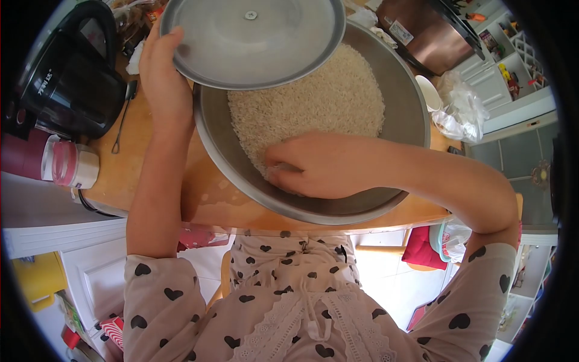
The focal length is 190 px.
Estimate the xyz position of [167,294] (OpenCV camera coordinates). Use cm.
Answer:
(-14.6, 14.6, 16.8)

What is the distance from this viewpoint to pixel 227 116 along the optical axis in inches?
8.73

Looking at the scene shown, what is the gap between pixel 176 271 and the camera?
0.656ft

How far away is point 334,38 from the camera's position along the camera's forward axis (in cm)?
12.8

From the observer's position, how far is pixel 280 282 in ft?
0.976

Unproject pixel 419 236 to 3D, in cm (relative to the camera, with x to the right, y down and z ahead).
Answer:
(58.9, 24.4, 60.6)

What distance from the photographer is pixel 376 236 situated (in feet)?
3.482

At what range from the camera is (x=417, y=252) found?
1.941ft

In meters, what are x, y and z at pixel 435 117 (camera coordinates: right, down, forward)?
(0.341, -0.138, 0.291)

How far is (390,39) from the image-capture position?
0.282 meters

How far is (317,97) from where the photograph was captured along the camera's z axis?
0.796 ft

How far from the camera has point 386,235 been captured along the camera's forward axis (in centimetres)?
105.6
